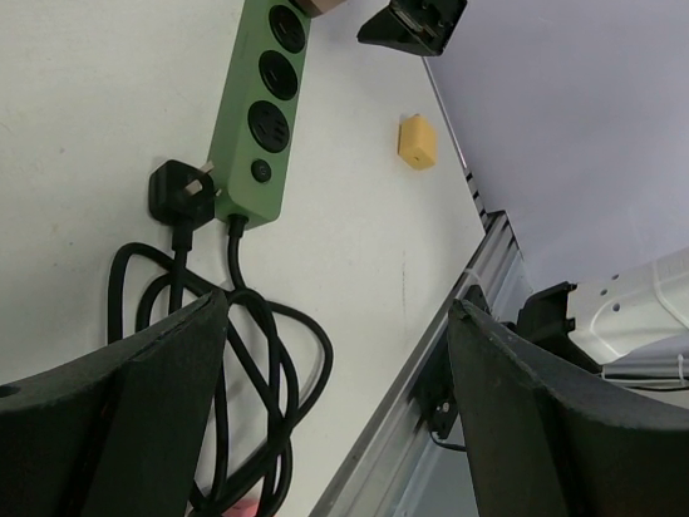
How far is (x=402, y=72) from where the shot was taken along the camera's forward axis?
22.33 inches

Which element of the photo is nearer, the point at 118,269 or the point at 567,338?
the point at 118,269

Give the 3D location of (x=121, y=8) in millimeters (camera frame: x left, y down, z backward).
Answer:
(134, -151, -293)

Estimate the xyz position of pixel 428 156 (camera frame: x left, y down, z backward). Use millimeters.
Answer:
(-92, -112, -532)

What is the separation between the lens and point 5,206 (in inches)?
9.07

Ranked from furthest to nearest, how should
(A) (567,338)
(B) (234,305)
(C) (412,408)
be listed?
(C) (412,408)
(A) (567,338)
(B) (234,305)

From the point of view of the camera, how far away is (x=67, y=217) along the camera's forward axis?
25.1cm

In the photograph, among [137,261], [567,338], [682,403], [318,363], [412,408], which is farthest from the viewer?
[682,403]

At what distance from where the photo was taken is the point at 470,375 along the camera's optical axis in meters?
0.120

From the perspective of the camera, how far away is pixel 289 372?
30.4cm

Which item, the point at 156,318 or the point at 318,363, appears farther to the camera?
the point at 318,363

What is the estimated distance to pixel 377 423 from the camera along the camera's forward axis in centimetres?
42.5

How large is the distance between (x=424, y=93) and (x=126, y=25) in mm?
397

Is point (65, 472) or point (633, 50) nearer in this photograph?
point (65, 472)

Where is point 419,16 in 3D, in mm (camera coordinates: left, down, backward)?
(-53, -168, -336)

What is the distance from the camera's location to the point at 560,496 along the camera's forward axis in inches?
2.67

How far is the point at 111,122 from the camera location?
0.278 m

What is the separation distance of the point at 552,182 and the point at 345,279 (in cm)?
42.3

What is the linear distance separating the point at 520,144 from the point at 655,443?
0.704 m

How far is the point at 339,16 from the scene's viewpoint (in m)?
0.481

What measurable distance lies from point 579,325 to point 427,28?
28.0 cm

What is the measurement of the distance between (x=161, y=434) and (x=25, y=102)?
0.218 m

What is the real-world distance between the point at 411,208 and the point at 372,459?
0.258m
